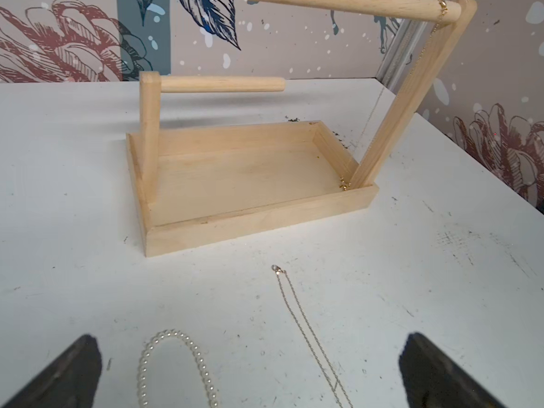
What's the as-the-crow-flies distance from pixel (438, 28) to pixel (140, 270)? Use millimeters. Reply in plain English. Answer: About 356 mm.
Depth ordering question: pixel (363, 28) in front of pixel (438, 28) relative to the camera? Answer: No
At what distance from the camera does pixel (179, 133) appear? Use millimeters. Reply in plain English. Answer: 401 mm or so.
Tell me the distance from the camera to pixel (68, 273). Use millimeters. Reply in plain English. Answer: Close to 282 mm.
For this image, determine the depth of pixel (140, 270). Use millimeters. Reply in plain English. Answer: The camera is 305 mm from pixel (140, 270).
How far is pixel (228, 139) from where the picture was taken? Use millimeters. Reply in plain English. Answer: Depth: 443 mm.
